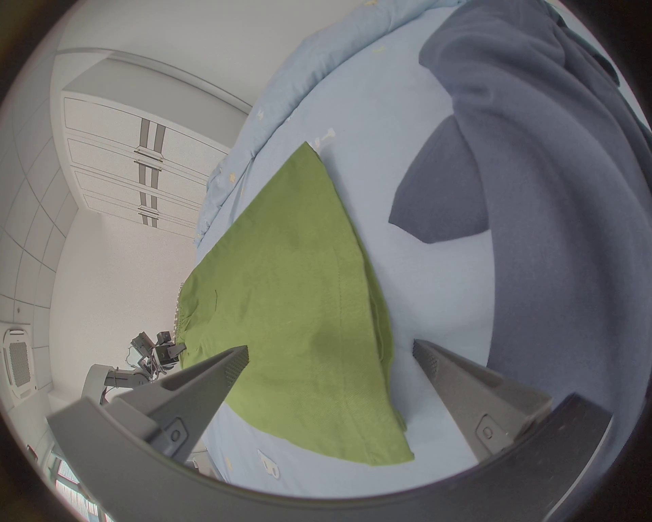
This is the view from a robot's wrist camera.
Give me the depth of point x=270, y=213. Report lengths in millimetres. 197 mm
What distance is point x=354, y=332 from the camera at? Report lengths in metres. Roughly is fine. 0.10 m
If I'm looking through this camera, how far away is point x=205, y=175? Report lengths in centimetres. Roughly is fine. 109 cm
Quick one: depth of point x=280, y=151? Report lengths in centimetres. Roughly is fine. 30 cm
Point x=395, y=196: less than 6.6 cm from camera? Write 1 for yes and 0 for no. 0
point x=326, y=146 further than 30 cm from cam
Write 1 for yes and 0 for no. 0
